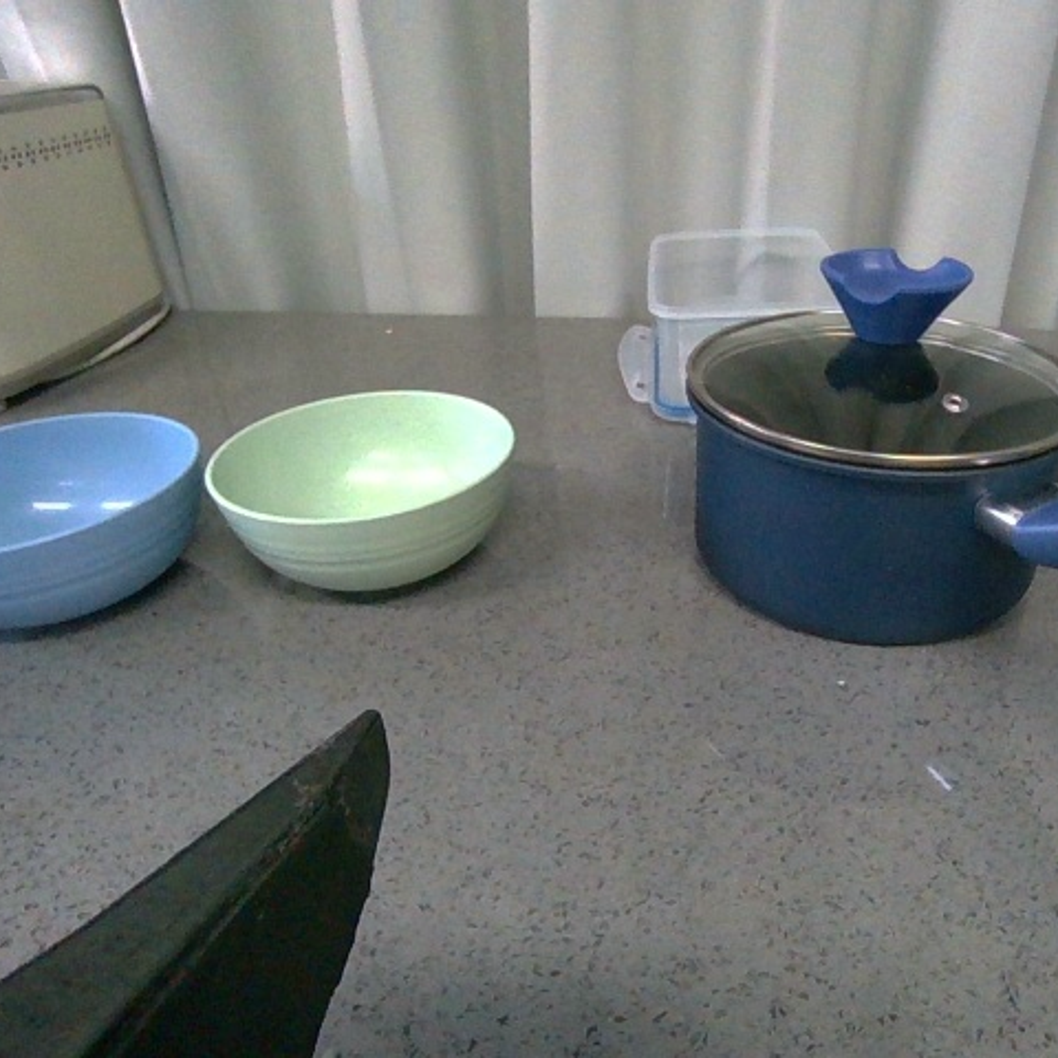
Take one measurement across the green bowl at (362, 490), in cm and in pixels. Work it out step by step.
Actual span ≈ 12.6 cm
Edge pixels: (208, 490), (505, 490)
Span in the image = 505 − 208 = 297 px
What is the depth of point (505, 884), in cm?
26.6
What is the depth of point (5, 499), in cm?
41.8
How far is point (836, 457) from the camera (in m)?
0.322
